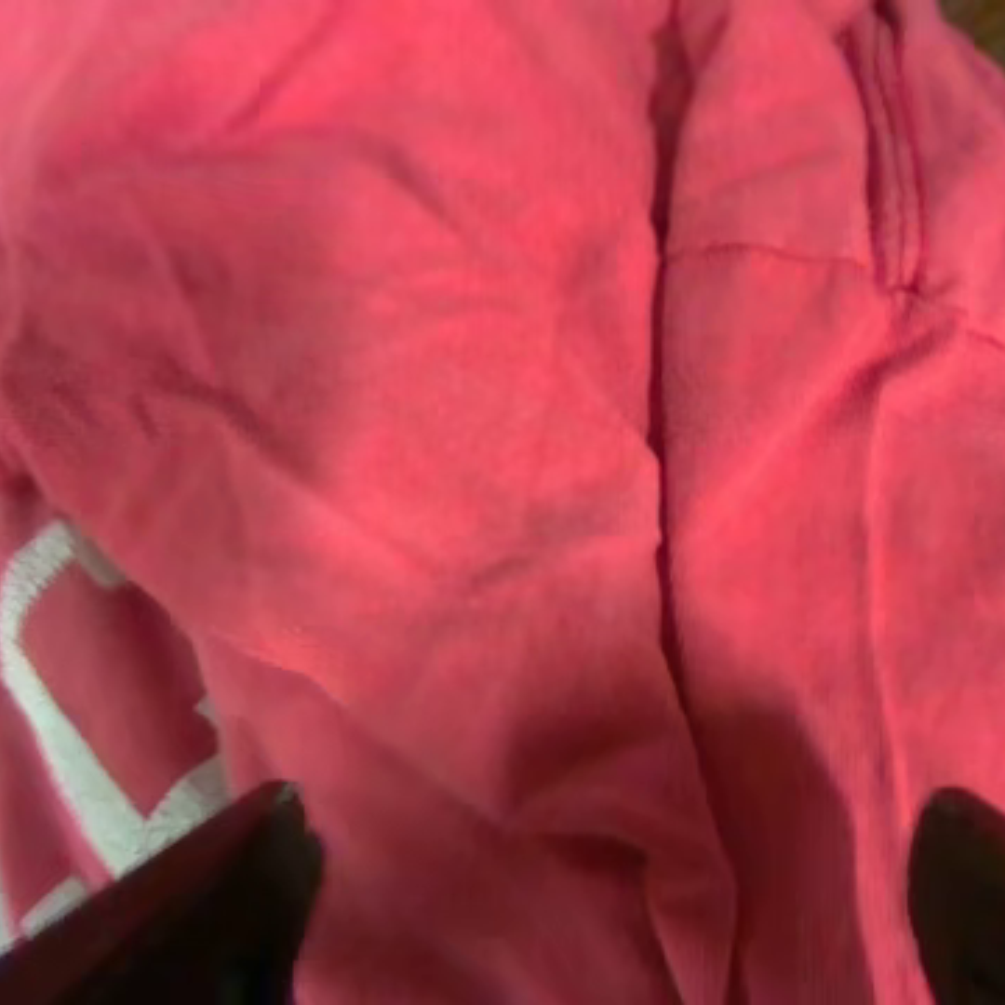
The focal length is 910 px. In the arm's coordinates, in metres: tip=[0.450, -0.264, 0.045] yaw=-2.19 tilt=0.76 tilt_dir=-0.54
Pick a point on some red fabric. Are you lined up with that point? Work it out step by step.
Red fabric: at (626, 395)
Where the gripper would land if it went straight down: (612, 831)
Error right in the image ≈ 0.001 m
Error up in the image ≈ 0.057 m
Image right, in the arm's axes = (cos(yaw), sin(yaw)) = (cos(-2.19), sin(-2.19)) = (-0.580, -0.814)
Image up, in the arm's axes = (-sin(yaw), cos(yaw)) = (0.814, -0.580)
Move = error right × image right + error up × image up = 0.001 × (-0.580, -0.814) + 0.057 × (0.814, -0.580) = (0.046, -0.034) m
New position = tip + move = (0.450, -0.264) + (0.046, -0.034) = (0.496, -0.298) m
Length of the move = √(0.046² + (-0.034)²) = 0.057 m
Lined up (within 0.02 m)? 0.057 ≥ 0.02, so no
